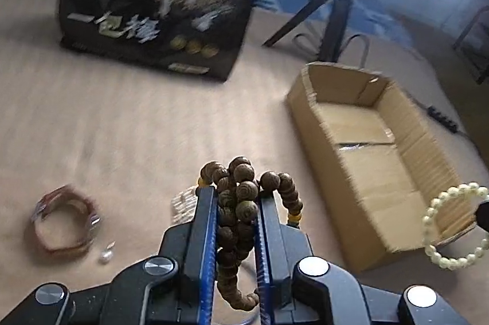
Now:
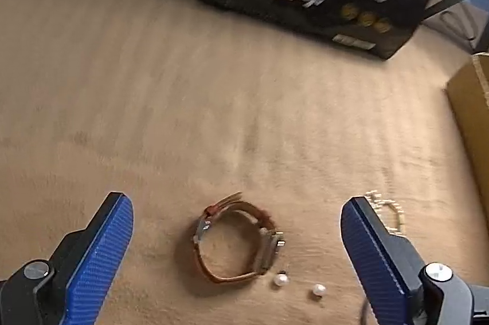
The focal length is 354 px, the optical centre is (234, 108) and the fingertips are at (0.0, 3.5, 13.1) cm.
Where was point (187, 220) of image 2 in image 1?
[34, 208]
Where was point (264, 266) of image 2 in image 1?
[89, 242]
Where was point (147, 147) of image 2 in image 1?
[9, 156]
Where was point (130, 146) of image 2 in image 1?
out of view
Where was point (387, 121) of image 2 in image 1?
[215, 130]
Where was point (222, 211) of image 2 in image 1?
[55, 198]
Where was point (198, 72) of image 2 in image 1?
[53, 101]
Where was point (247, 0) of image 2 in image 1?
[95, 42]
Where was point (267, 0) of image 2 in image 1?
[110, 41]
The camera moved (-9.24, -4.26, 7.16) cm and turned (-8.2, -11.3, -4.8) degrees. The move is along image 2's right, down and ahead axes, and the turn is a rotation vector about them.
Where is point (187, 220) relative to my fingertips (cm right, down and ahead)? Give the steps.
In image 1: (34, 208)
Lens distortion: too large to triangulate
Estimated depth ≈ 23.6 cm
Right of the camera ≈ -3.2 cm
Down from the camera ≈ 7.7 cm
From the fingertips = (right, down, depth) − fingertips = (-3.2, 7.7, 23.6) − (0.0, 3.5, 13.1) = (-3.2, 4.2, 10.5) cm
Between the fingers? no
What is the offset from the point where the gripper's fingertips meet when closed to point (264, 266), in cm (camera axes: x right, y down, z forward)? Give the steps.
In image 1: (89, 242)
Lens distortion: too large to triangulate
Estimated depth ≈ 21.2 cm
Right of the camera ≈ 2.0 cm
Down from the camera ≈ 10.2 cm
From the fingertips = (right, down, depth) − fingertips = (2.0, 10.2, 21.2) − (0.0, 3.5, 13.1) = (2.0, 6.7, 8.1) cm
Between the fingers? no
